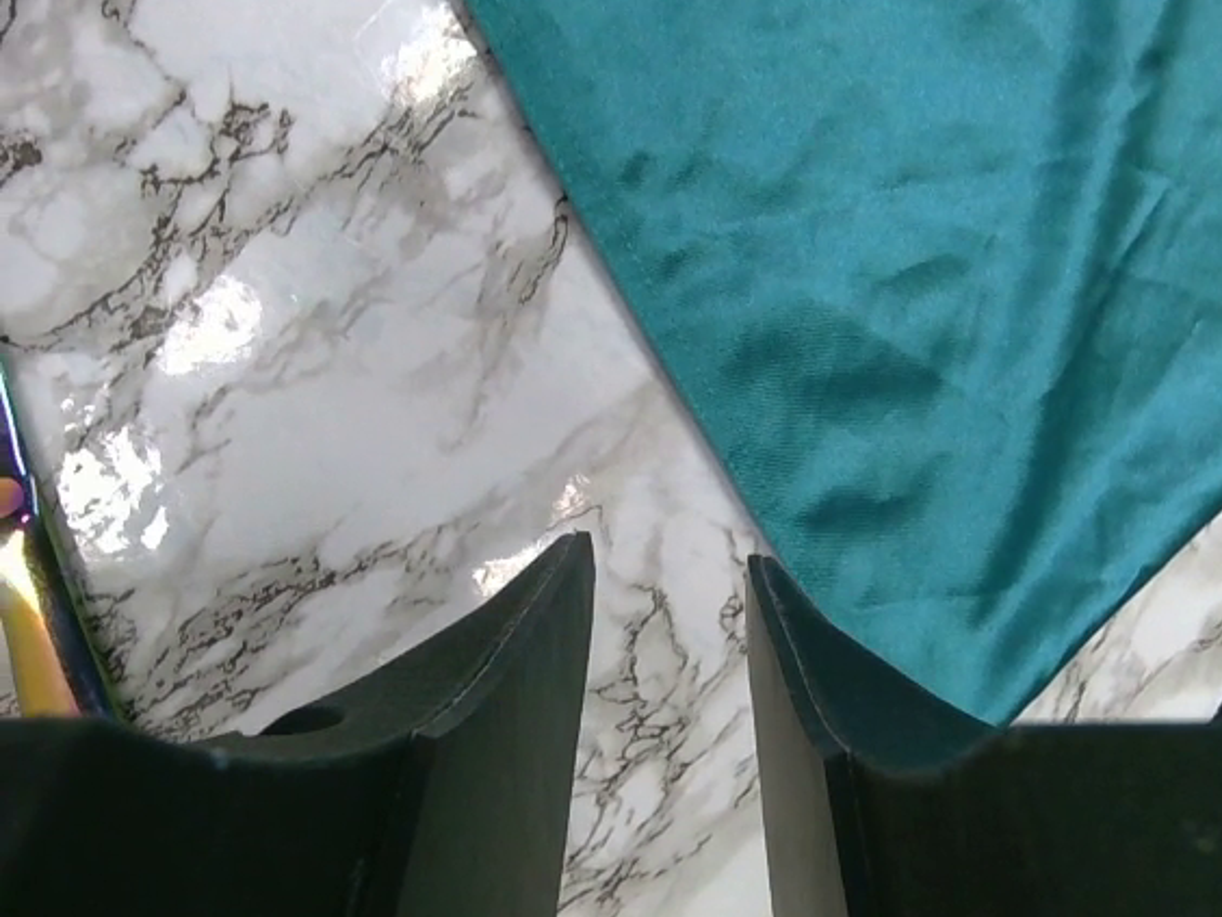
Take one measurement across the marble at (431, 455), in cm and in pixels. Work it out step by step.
True size ≈ 13.4 cm
Endpoints: (50, 472), (701, 443)
Size in the image = √((701 - 50)² + (472 - 443)²) = 652 px
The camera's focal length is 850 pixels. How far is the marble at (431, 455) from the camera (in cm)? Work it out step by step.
Distance from the camera = focal length × true size / size in the image = 850 × 13.4 / 652 = 17.5 cm
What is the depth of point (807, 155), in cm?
20.4
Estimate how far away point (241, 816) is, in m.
0.045
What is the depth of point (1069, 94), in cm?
23.0
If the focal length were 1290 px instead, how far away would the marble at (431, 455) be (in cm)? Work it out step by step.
Distance from the camera = focal length × true size / size in the image = 1290 × 13.4 / 652 = 26.5 cm
